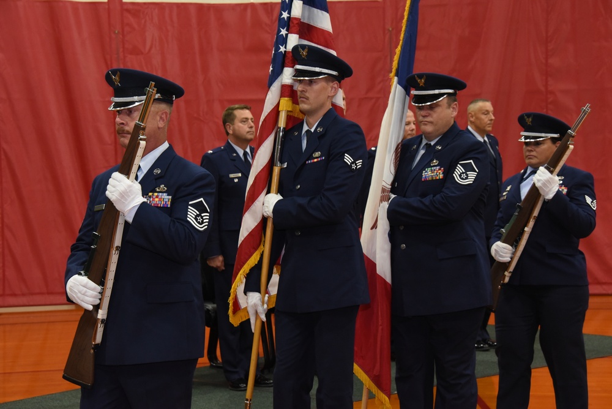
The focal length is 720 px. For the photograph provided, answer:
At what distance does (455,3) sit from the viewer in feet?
22.9

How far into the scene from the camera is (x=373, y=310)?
3.19m

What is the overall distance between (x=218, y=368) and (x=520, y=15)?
4489mm

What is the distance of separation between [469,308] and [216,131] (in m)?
4.43

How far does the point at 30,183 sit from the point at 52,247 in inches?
24.2

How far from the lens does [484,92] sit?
7027 millimetres

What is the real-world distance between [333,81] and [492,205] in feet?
8.62

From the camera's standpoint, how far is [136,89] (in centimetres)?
226

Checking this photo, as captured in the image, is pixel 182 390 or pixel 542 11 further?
pixel 542 11

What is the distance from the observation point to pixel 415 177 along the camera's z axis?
10.3 ft

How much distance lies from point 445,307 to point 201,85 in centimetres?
452

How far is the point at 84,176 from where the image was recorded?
22.2ft

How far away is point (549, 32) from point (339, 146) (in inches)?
197

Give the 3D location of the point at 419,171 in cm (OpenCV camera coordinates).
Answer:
(49, -14, 313)

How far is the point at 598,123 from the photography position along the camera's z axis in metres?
7.05

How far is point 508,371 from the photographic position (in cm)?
330

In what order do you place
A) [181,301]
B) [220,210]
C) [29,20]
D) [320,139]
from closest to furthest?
[181,301] → [320,139] → [220,210] → [29,20]

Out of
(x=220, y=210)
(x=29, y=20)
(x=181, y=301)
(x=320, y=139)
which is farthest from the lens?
(x=29, y=20)

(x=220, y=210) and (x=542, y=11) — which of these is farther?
(x=542, y=11)

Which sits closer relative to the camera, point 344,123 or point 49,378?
point 344,123

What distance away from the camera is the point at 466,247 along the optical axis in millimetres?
3016

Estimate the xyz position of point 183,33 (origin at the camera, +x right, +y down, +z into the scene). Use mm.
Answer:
(-1155, -1618, 6848)

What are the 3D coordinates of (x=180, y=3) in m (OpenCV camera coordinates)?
(-1.18, -1.90, 6.83)
